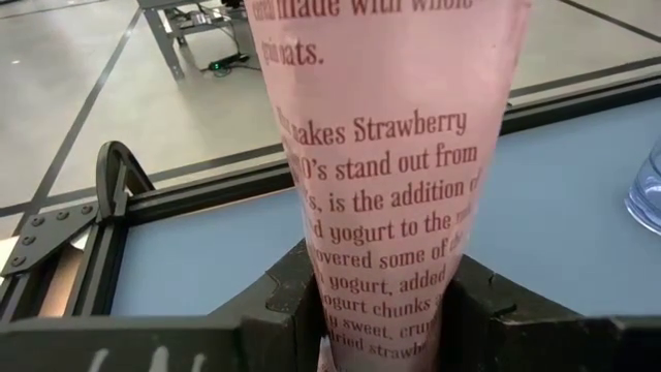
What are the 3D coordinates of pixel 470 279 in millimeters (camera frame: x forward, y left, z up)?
(70, -29, -19)

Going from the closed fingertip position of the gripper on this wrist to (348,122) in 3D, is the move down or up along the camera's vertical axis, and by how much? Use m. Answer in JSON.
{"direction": "up", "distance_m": 0.030}

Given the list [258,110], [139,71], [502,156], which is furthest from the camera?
[139,71]

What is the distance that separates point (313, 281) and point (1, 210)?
2171 mm

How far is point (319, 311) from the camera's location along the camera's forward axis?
0.269 ft

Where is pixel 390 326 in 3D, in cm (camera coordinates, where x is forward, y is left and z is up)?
(7.1, -1.2, -2.9)

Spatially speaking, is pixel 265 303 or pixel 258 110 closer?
pixel 265 303

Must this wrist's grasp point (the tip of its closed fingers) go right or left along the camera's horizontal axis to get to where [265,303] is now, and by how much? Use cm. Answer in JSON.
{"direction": "left", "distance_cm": 2.2}

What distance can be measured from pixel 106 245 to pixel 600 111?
506 mm

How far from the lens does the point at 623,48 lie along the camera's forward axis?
2.091 meters

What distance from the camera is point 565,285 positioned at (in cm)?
23.3

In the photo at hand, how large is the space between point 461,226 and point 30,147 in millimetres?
2592

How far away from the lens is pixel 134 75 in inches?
96.11

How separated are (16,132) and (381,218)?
2.818m

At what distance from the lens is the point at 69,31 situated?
318.4cm

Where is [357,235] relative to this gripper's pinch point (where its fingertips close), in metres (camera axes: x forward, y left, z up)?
(-0.047, 0.006, 0.010)

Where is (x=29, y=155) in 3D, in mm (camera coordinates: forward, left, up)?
(1868, 1715, 189)

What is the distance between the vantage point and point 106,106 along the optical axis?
216.2 centimetres

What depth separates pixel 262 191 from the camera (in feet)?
1.056

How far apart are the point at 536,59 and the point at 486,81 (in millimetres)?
2533

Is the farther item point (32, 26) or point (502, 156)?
point (32, 26)

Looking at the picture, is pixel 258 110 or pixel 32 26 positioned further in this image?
pixel 32 26

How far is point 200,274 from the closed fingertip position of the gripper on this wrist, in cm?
20.1

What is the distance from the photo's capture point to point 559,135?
13.54 inches

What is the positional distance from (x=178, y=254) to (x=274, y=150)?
1460 millimetres

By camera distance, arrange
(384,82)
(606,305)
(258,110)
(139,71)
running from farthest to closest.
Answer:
(139,71) → (258,110) → (606,305) → (384,82)

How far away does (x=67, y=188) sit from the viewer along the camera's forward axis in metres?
1.643
